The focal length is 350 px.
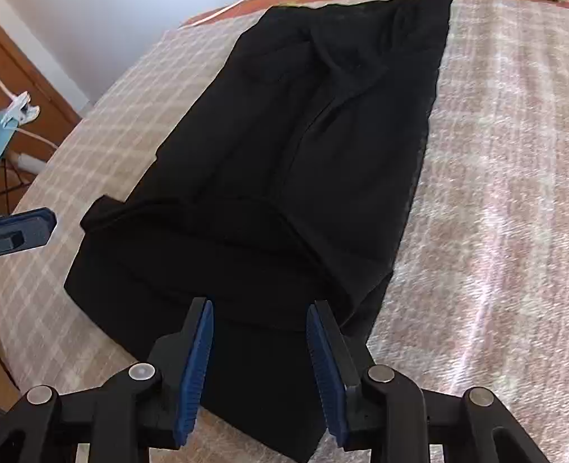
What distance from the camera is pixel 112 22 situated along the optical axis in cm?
87.3

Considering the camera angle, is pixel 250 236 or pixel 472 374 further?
pixel 250 236

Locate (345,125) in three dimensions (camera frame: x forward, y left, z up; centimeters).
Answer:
(22.5, -4.2, 7.1)

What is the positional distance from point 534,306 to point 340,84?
19.8 cm

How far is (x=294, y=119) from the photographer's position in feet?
0.825

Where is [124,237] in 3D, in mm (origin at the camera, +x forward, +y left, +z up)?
(237, 118, -5)

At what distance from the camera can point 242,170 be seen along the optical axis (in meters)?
0.242

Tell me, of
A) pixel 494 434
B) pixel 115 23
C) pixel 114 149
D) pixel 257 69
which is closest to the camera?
pixel 494 434

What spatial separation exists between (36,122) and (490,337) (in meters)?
1.809

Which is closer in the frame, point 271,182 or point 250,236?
point 250,236

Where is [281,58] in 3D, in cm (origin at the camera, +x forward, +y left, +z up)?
(28.5, 0.1, 15.6)

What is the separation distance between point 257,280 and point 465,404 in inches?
5.19

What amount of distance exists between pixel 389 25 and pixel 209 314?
29.6 centimetres

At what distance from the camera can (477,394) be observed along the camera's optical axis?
6.9cm

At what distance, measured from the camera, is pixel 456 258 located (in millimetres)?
158

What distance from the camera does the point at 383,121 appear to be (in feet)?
0.701

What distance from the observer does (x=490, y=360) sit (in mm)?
127

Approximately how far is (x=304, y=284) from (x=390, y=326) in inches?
1.90

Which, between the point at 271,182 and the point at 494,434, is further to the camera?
the point at 271,182

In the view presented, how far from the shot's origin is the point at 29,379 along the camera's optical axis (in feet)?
0.723

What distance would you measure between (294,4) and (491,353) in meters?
0.493

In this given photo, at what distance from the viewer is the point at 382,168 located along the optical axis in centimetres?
19.5

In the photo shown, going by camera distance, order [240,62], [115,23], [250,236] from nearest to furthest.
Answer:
[250,236] < [240,62] < [115,23]
